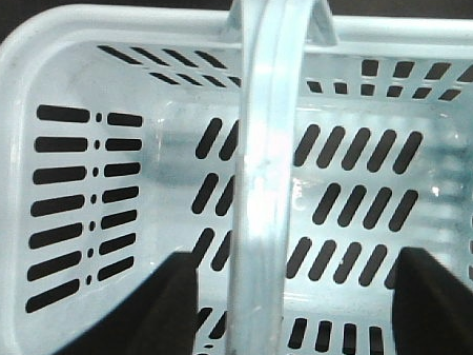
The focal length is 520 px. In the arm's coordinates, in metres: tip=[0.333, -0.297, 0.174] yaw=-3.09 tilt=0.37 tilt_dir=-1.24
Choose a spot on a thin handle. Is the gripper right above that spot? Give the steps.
Thin handle: at (263, 137)
Where the gripper would land: (297, 284)
Gap right in the picture ≈ -0.008 m
Gap up in the picture ≈ 0.034 m
Picture right, in the arm's axes = (cos(yaw), sin(yaw)) = (cos(-3.09), sin(-3.09)) = (-0.999, -0.052)
Picture up, in the arm's axes = (-sin(yaw), cos(yaw)) = (0.052, -0.999)
Move = gap right × picture right + gap up × picture up = -0.008 × (-0.999, -0.052) + 0.034 × (0.052, -0.999) = (0.010, -0.034) m
Target = tip + move = (0.333, -0.297) + (0.010, -0.034) = (0.343, -0.331) m
Distance to move = √(0.010² + (-0.034)²) = 0.035 m
Lined up (within 0.02 m)? 0.035 ≥ 0.02, so no
